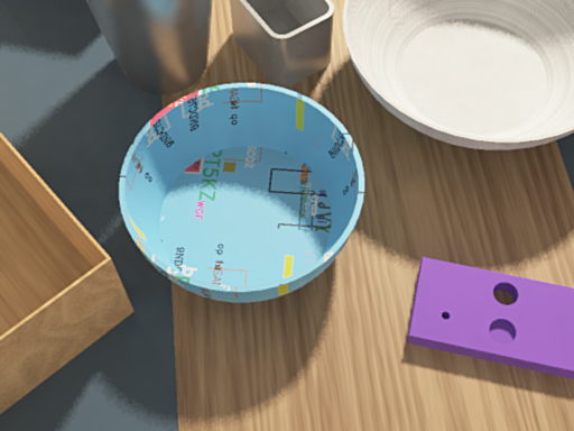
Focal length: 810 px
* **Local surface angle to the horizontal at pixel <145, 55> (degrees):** 82
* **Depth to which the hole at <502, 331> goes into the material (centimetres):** 0.4
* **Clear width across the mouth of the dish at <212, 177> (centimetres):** 14.1
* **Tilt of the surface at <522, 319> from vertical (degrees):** 90
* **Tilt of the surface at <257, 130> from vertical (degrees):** 25
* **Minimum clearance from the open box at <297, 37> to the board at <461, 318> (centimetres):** 16.6
